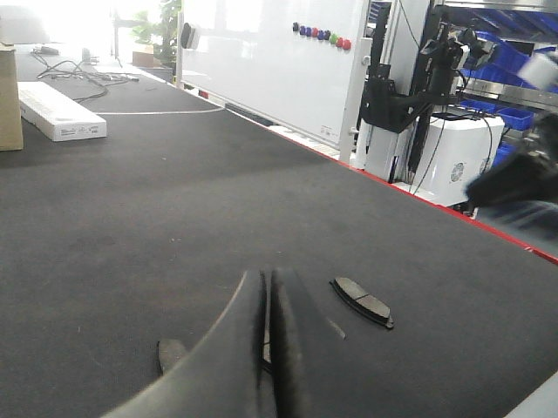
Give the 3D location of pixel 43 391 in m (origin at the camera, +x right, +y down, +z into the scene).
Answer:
(-0.219, 0.196, 0.421)

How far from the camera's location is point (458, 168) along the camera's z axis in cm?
192.3

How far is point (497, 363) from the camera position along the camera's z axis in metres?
0.54

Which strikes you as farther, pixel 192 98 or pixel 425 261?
pixel 192 98

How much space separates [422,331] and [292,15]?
44.28 inches

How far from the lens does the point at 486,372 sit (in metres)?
0.52

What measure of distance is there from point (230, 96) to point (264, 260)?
1210 mm

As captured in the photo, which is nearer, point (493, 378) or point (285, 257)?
point (493, 378)

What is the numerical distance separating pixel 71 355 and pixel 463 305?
53.2 centimetres

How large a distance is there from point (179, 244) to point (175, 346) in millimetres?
245

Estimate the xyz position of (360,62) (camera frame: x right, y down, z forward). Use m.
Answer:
(0.257, -0.358, 1.204)

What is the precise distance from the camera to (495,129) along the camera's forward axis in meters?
2.00

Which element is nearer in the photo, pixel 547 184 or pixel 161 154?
pixel 547 184

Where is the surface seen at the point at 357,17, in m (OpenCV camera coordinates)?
(0.242, -0.472, 1.181)

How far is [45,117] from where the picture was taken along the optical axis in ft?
3.75

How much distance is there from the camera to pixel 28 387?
1.384 feet

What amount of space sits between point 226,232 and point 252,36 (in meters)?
1.06

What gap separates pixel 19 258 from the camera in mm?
620

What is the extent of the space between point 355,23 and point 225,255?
815 mm

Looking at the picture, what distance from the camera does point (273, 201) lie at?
0.92m

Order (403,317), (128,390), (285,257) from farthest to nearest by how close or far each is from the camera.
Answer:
(285,257) > (403,317) > (128,390)

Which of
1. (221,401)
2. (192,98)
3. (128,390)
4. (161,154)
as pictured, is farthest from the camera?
(192,98)

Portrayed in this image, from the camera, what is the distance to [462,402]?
473 mm
